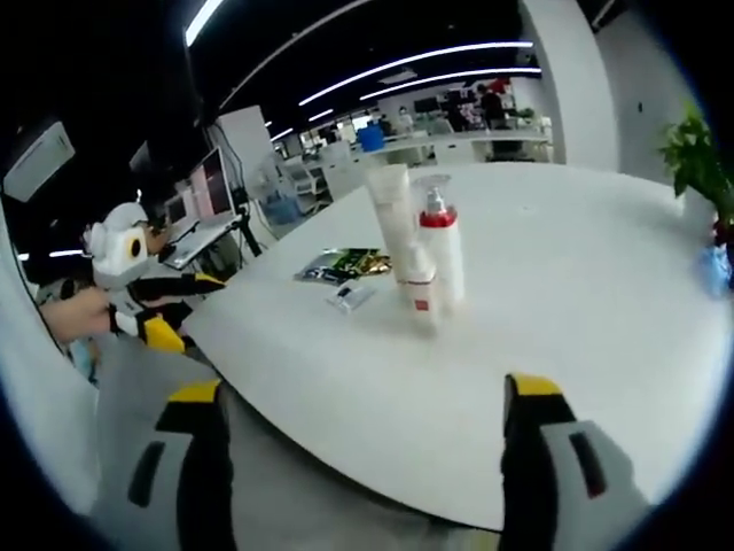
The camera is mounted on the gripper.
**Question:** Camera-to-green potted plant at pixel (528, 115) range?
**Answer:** 321.2 centimeters

